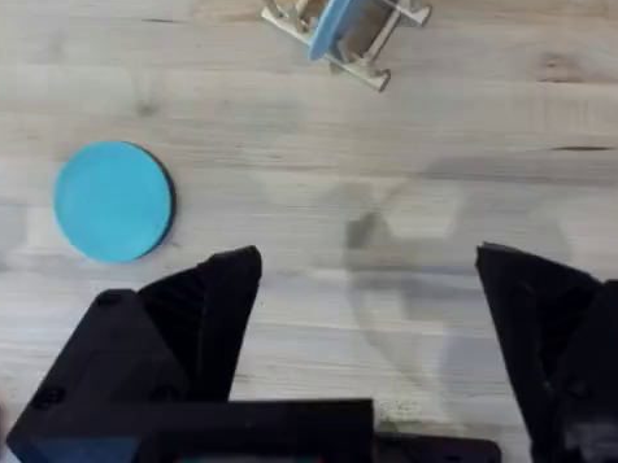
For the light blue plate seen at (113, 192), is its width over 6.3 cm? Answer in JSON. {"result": true}
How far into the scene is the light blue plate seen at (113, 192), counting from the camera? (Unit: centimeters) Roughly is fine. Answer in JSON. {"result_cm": 45}
